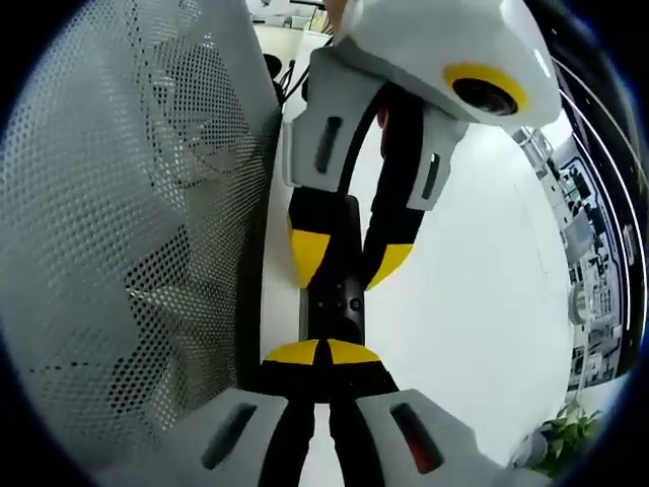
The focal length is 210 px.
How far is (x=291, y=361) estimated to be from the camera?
81mm

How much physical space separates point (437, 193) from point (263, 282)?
0.398 ft

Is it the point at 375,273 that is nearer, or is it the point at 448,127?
the point at 448,127

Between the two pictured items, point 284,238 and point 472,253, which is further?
point 472,253

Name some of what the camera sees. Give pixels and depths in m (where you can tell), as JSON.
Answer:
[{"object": "remote control", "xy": [333, 304], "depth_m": 0.133}, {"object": "perforated mesh panel", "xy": [132, 233]}]

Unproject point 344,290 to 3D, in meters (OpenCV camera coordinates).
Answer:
(0.014, 0.031, 0.137)

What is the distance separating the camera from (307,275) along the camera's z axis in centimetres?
12.3

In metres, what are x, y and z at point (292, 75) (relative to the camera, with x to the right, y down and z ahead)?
(-0.045, -0.248, 0.241)

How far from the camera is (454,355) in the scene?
0.16 metres

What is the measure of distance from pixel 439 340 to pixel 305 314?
13.0cm

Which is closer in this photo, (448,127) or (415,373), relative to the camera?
(448,127)

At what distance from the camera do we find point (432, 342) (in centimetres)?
15.8

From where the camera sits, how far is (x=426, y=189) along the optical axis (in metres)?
0.11

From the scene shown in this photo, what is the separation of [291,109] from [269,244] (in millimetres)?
165

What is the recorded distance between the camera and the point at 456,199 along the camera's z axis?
9.42 inches

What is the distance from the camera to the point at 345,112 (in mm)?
75

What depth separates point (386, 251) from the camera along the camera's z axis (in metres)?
0.12

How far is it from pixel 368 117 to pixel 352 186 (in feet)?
0.35
